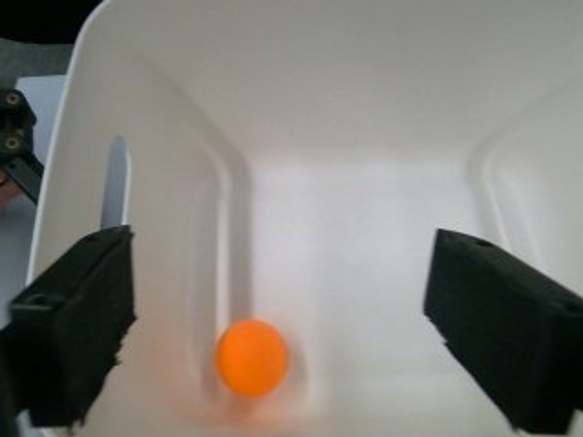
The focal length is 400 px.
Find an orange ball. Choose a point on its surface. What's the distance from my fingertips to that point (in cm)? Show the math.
Where the fingertips would meet: at (271, 242), depth: about 11.2 cm
Orange ball: at (251, 357), depth: about 21.4 cm
Ahead = object depth - fingertip depth = 21.4 - 11.2 = 10.2 cm
Right of the fingertips: about -0.3 cm
Down from the fingertips: about 6.8 cm
Distance = sqrt(ahead^2 + right^2 + down^2) = sqrt(10.2^2 + (-0.3)^2 + 6.8^2) = 12.3 cm
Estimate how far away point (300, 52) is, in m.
0.204
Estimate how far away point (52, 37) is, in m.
1.041
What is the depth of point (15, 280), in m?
0.274
